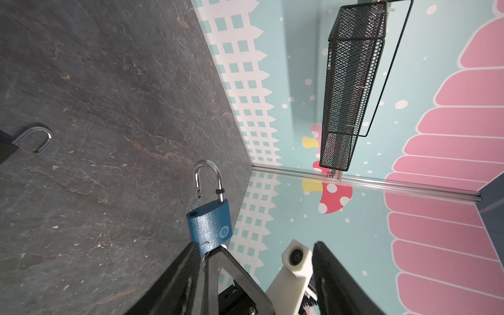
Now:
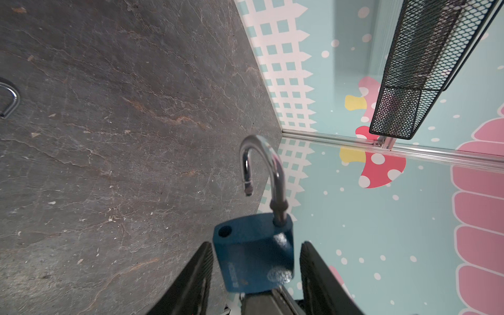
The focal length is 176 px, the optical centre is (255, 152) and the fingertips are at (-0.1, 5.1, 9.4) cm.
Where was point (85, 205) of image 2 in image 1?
[81, 230]
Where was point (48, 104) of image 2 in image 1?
[70, 143]
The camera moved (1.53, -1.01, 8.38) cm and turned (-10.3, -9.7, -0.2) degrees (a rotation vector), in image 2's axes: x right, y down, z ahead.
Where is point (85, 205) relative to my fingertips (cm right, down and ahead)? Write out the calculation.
Match in image 1: (81, 230)
Lens distortion: small
With the camera's turn undone = (81, 230) rotated by (10.3, 9.7, 0.2) degrees = (139, 187)
Shift in x = 139 - 85 = 54 px
Pixels from centre = 139 - 255 = -116 px
Depth = (focal length * move right - pixels from centre * move ahead) / shift = (176 * 1.53 - (-116) * 8.38) / 54 = (269.28 - (-972.08)) / 54 = 1241.36 / 54 = 23.0 cm
Right of the camera: about -22.2 cm
Down from the camera: about 6.5 cm
Offset = (right, down, depth) - fingertips = (-22.2, 6.5, 23.0) - (-0.1, 5.1, 9.4) = (-22.1, 1.4, 13.6) cm
Is that point where the fingertips would close? no
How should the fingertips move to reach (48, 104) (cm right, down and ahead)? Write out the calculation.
Match in image 1: (70, 143)
Lens distortion: small
With the camera's turn undone = (70, 143) rotated by (10.3, 9.7, 0.2) degrees = (120, 114)
Shift in x = 120 - 48 = 72 px
Pixels from centre = 120 - 255 = -135 px
Depth = (focal length * move right - pixels from centre * move ahead) / shift = (176 * 1.53 - (-135) * 8.38) / 72 = (269.28 - (-1131.3)) / 72 = 1400.58 / 72 = 19.5 cm
Right of the camera: about -23.0 cm
Down from the camera: about -4.9 cm
Offset = (right, down, depth) - fingertips = (-23.0, -4.9, 19.5) - (-0.1, 5.1, 9.4) = (-22.9, -10.0, 10.1) cm
Is that point where the fingertips would close? no
